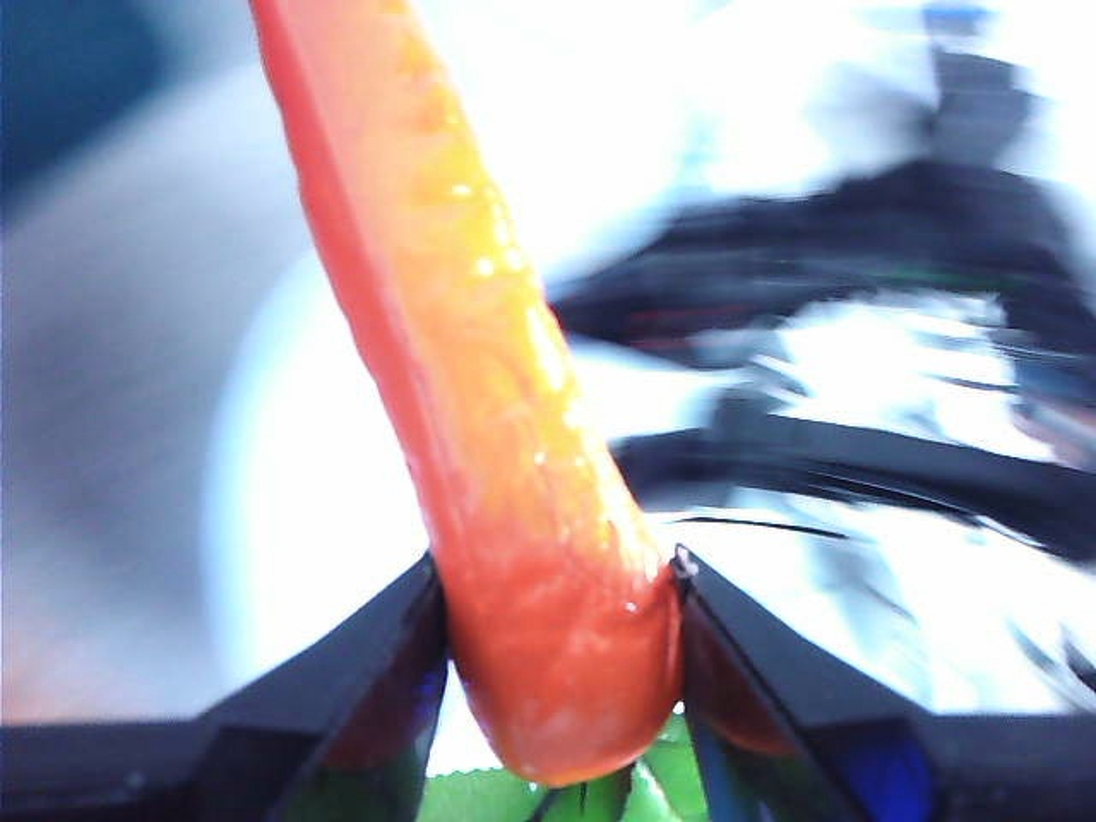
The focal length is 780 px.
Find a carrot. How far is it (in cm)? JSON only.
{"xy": [463, 394], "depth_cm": 11.4}
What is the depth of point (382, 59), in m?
0.130
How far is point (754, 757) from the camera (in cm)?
9.6
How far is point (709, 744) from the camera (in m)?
0.114
